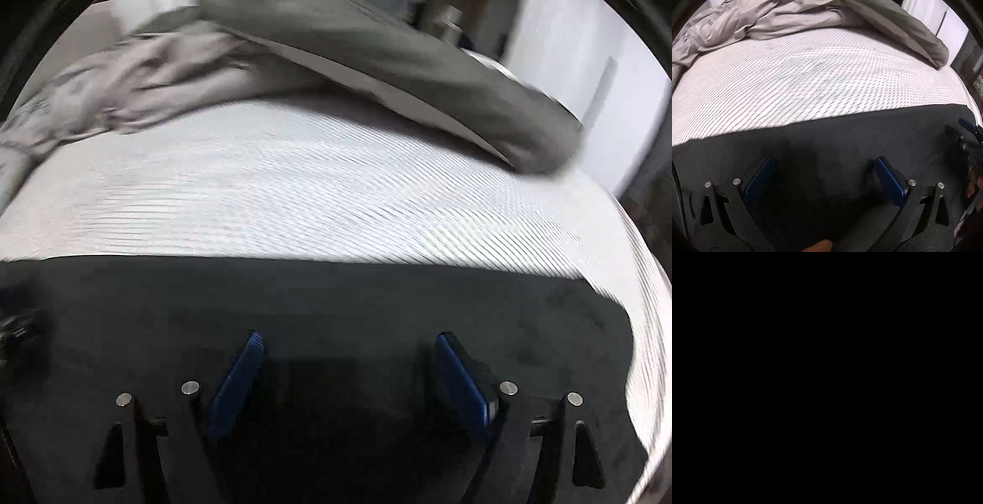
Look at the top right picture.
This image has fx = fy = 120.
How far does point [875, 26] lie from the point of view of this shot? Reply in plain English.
About 280 mm from the camera.

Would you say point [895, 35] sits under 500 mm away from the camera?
yes

